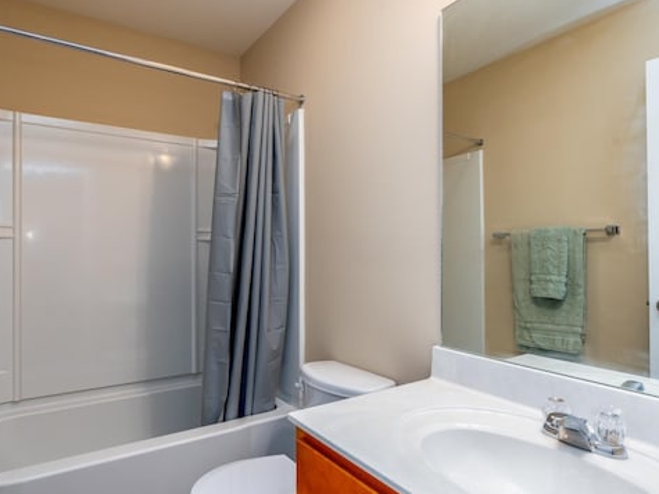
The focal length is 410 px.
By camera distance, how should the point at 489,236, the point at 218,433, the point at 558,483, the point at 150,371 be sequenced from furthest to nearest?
the point at 150,371 > the point at 218,433 > the point at 489,236 > the point at 558,483

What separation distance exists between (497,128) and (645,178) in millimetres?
404

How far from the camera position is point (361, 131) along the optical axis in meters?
1.68

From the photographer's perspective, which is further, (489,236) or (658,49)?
(489,236)

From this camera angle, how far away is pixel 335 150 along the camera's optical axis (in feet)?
6.01

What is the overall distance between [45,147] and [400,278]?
1842 mm

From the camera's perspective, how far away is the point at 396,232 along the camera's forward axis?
1.53m

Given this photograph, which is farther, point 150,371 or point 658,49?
point 150,371

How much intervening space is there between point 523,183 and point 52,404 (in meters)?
2.29

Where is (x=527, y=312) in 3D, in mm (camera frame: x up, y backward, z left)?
(-183, -1192, -544)

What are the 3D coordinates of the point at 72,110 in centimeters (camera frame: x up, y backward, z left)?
(78, -217, 146)

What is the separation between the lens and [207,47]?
2584mm

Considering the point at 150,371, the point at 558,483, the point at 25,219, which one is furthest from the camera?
the point at 150,371

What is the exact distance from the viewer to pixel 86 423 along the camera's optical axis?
1994mm

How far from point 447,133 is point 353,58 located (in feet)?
2.05

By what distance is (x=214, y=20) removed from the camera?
226 centimetres

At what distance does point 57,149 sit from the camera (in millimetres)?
1951

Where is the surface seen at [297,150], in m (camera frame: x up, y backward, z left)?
(0.48, -2.03, 0.17)

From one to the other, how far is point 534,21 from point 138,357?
7.49 ft

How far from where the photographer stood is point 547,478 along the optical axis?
2.89 ft

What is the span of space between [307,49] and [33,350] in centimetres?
202

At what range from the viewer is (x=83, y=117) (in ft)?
7.25

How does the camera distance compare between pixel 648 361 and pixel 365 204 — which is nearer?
pixel 648 361
